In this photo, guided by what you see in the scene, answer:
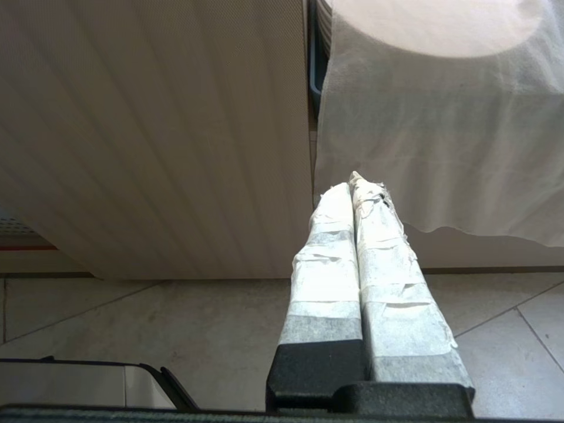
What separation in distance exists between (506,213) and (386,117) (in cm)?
24.1

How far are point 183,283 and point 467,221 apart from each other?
53.0 centimetres

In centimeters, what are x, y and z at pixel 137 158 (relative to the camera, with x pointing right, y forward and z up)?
(-15.2, 41.1, 5.6)

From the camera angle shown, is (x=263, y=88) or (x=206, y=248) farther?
(x=206, y=248)

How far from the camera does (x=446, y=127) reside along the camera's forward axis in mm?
356

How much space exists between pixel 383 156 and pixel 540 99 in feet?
0.518

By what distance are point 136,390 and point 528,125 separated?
499mm

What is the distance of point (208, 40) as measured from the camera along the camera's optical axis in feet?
0.923

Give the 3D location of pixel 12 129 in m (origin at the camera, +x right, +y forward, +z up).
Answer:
(-0.260, 0.383, 0.079)

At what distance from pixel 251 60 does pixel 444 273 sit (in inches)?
22.42

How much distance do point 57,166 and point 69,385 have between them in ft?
0.789

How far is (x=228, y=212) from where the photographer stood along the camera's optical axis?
494 mm

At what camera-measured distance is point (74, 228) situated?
0.553m

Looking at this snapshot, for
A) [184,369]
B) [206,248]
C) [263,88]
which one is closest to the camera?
[263,88]

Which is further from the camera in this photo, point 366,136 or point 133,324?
point 133,324

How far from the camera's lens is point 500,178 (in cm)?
40.6

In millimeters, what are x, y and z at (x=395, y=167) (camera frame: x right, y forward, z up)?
(127, 408, 49)

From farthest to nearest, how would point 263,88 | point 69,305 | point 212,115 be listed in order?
point 69,305, point 212,115, point 263,88

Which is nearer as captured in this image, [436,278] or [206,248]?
[206,248]

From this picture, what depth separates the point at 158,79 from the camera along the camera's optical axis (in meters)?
0.317

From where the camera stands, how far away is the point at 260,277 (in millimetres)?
681

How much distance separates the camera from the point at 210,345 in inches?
26.45

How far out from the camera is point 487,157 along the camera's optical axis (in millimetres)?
381
